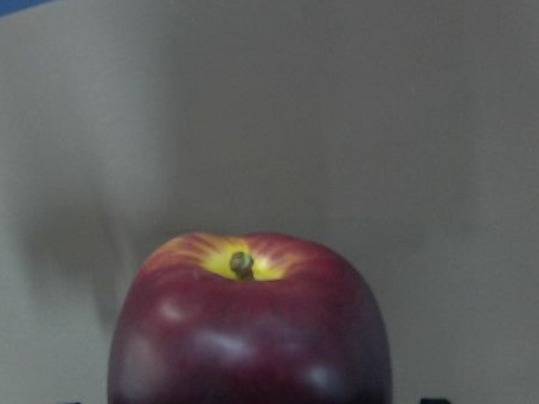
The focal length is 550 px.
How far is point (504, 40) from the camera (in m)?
0.166
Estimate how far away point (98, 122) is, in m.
0.172
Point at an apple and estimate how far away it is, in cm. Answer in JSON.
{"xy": [250, 379], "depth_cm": 12.7}
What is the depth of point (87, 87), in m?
0.169
